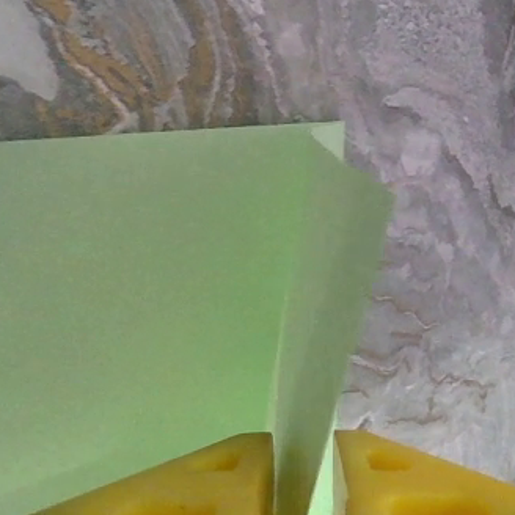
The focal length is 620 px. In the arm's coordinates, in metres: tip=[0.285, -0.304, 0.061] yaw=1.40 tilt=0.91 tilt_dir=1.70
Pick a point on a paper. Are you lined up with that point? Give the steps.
Paper: at (156, 291)
Where the gripper would land if lowered vertically: (126, 383)
Offset right in the image ≈ 0.008 m
Offset up in the image ≈ 0.018 m
Image right, in the arm's axes = (cos(yaw), sin(yaw)) = (cos(1.40), sin(1.40)) = (0.170, 0.985)
Image up, in the arm's axes = (-sin(yaw), cos(yaw)) = (-0.985, 0.170)
Move = offset right × image right + offset up × image up = 0.008 × (0.170, 0.985) + 0.018 × (-0.985, 0.170) = (-0.016, 0.011) m
New position = tip + move = (0.285, -0.304) + (-0.016, 0.011) = (0.269, -0.293) m
Length of the move = √((-0.016)² + 0.011²) = 0.019 m
Lined up (within 0.02 m)? 0.019 < 0.02, so yes
